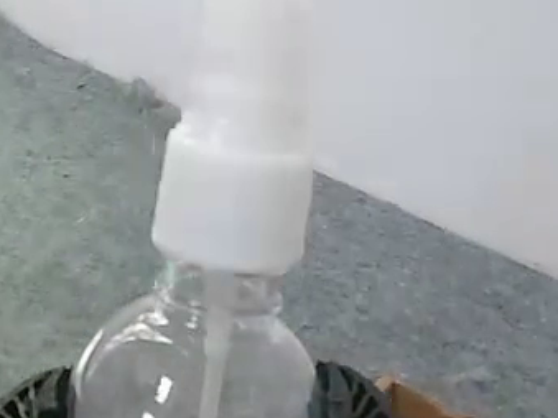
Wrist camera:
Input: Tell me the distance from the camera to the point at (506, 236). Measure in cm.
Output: 54.5
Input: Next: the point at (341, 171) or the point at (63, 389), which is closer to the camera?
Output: point at (63, 389)
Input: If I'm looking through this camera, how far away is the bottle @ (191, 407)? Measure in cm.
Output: 11.6
